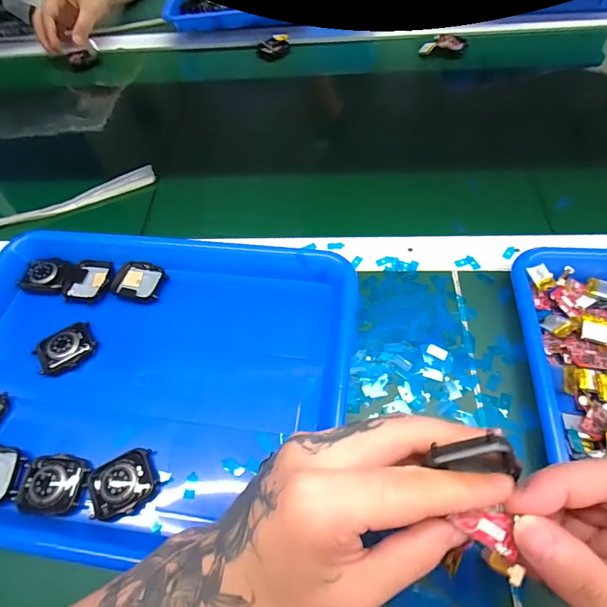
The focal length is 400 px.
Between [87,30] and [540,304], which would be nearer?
[540,304]

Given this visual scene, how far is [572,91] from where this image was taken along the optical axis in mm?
1568

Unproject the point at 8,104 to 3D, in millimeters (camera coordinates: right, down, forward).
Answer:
(-549, -372, 743)

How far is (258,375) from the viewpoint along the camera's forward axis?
0.328 metres

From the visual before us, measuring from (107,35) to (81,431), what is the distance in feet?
1.987

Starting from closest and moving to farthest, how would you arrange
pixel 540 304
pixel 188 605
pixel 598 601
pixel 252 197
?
1. pixel 598 601
2. pixel 188 605
3. pixel 540 304
4. pixel 252 197

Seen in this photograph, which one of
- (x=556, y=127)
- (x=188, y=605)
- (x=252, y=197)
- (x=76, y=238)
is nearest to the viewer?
(x=188, y=605)

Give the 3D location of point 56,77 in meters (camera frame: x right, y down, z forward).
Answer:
(-0.427, -0.390, 0.688)

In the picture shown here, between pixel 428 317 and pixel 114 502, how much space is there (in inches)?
10.82

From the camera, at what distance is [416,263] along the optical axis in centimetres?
37.1

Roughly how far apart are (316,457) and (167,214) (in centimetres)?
34.6

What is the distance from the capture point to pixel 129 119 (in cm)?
114.2

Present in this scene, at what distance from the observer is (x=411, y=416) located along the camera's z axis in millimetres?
177

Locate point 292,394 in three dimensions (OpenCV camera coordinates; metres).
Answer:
(-0.009, 0.072, 0.313)

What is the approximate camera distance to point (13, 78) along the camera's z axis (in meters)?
0.693

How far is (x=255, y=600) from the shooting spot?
6.14 inches

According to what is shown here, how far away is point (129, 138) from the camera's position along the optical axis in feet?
3.861

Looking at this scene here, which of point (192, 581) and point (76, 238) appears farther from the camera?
point (76, 238)

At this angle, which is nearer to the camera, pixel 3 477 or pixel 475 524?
pixel 475 524

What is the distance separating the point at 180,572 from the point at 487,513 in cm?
13.7

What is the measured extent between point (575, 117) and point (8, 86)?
190.9 centimetres

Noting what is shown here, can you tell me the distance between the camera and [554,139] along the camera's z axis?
170.7 centimetres

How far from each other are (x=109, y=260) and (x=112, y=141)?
0.960 metres
